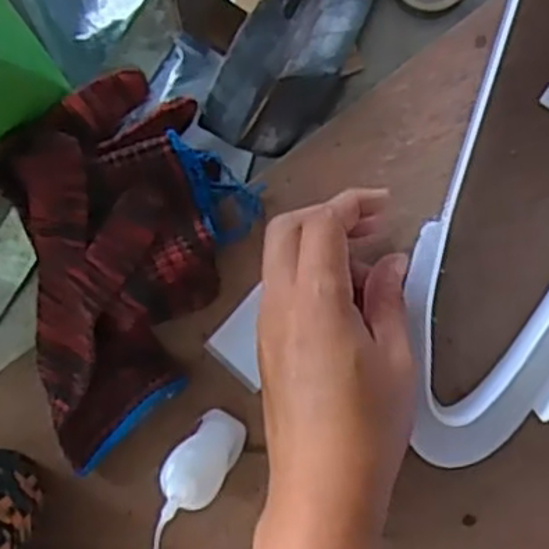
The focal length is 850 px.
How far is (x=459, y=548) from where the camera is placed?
0.458 m

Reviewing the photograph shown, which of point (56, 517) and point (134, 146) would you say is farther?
point (56, 517)

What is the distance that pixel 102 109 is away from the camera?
1.447 ft

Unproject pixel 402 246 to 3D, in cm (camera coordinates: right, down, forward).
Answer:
(6.8, -1.5, 45.0)

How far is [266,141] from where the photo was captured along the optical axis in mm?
457

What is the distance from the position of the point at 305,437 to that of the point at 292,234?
9.5cm

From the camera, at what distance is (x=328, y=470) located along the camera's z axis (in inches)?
14.42

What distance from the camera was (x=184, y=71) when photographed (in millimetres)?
450

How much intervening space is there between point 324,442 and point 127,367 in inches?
5.15

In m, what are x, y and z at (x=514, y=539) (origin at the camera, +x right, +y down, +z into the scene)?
(0.128, 0.141, 0.454)

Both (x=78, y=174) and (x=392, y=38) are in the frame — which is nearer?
(x=78, y=174)

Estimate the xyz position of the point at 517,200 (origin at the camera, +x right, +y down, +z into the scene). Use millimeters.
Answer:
(130, -39, 445)

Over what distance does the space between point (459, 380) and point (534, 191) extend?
108 millimetres

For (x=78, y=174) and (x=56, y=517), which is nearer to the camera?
(x=78, y=174)

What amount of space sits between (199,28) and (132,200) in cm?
10.2

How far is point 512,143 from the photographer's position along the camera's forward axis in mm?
442

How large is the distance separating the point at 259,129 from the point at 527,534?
25.8cm

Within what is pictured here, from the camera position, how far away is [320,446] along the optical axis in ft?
1.215

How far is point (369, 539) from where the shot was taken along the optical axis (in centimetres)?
36.4

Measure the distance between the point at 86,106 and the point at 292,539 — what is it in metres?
0.237

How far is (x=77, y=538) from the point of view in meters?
0.474
